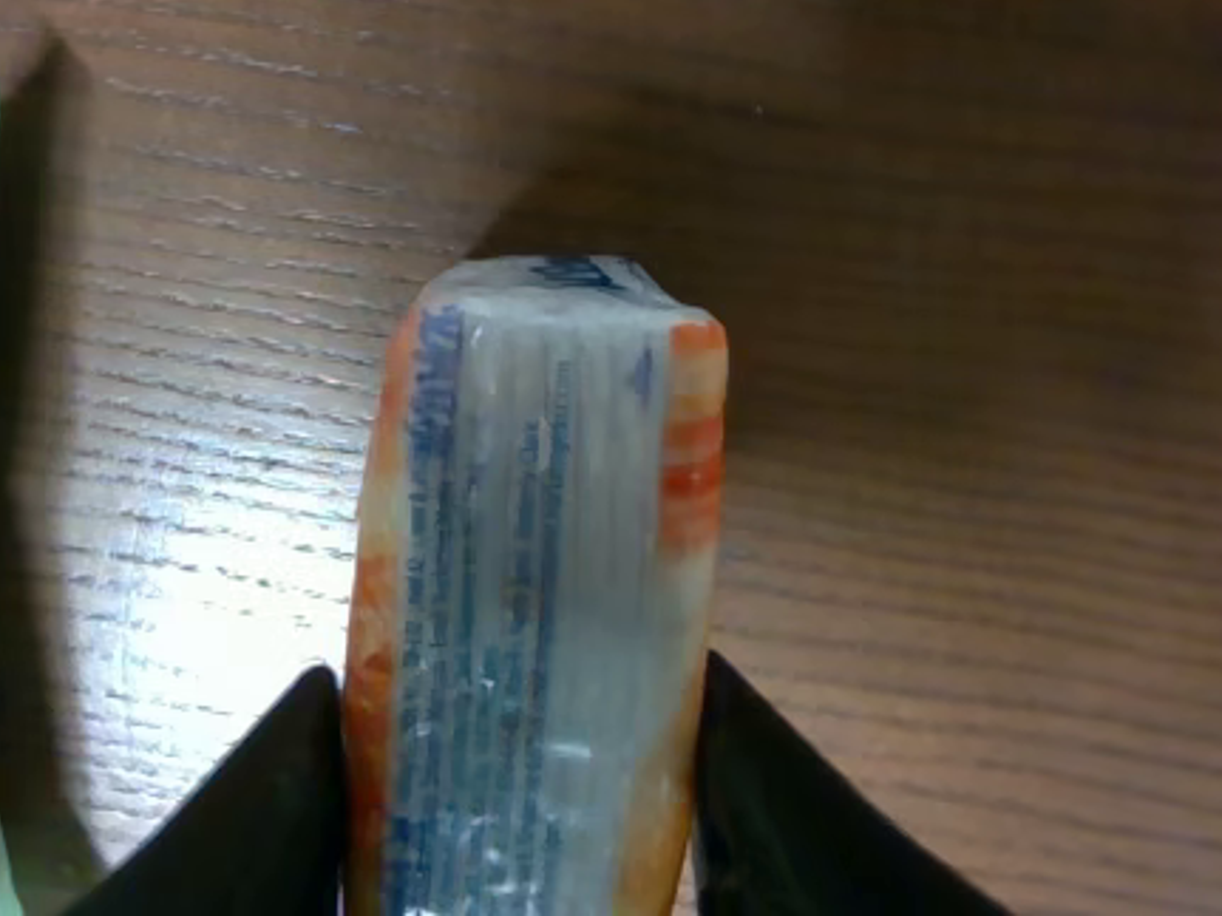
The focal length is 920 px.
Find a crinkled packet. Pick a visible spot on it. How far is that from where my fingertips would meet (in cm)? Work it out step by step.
Where the fingertips would meet: at (488, 739), depth ≈ 9.5 cm
Crinkled packet: at (540, 494), depth ≈ 7.4 cm
Ahead = object depth - fingertip depth = 7.4 - 9.5 = -2.1 cm
Right of the fingertips ≈ 0.4 cm
Down from the fingertips ≈ -2.7 cm
Straight-line distance = sqrt(ahead^2 + right^2 + down^2) = sqrt((-2.1)^2 + 0.4^2 + (-2.7)^2) = 3.4 cm
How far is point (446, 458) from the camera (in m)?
0.075
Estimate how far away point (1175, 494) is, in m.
0.122
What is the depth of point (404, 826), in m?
0.077
